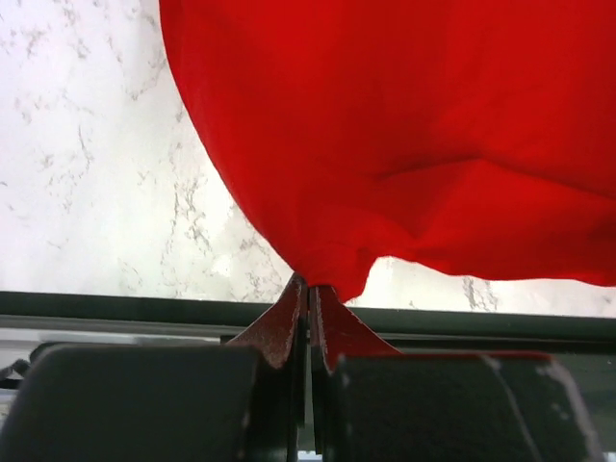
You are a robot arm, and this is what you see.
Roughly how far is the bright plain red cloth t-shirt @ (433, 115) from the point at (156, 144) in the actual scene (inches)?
About 7.7 inches.
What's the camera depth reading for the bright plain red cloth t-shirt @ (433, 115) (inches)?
About 10.3 inches.
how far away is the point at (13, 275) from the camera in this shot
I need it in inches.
About 11.2 inches.
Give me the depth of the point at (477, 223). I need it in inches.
About 10.9 inches.
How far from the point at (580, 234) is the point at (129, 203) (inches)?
About 13.5 inches.
